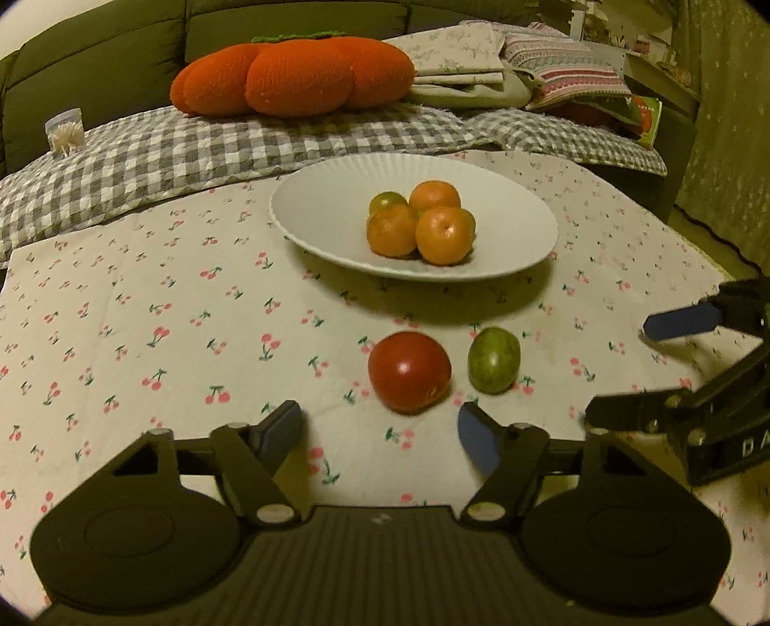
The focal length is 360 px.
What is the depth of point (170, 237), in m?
0.279
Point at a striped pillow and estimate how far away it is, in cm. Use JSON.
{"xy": [573, 72], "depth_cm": 52.7}
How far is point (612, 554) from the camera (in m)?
0.041
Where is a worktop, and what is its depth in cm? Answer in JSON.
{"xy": [145, 313], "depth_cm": 20.7}
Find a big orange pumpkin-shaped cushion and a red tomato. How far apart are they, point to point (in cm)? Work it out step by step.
Big orange pumpkin-shaped cushion: pixel (294, 77), depth: about 32.4 cm
Red tomato: pixel (409, 371), depth: about 15.0 cm
Gap in the image plane: about 31.4 cm
Depth gap = 32.4 - 15.0 = 17.4 cm
Distance = sqrt(gap in the image plane^2 + depth gap^2) = sqrt(31.4^2 + 17.4^2) = 35.9 cm
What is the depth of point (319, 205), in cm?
26.3
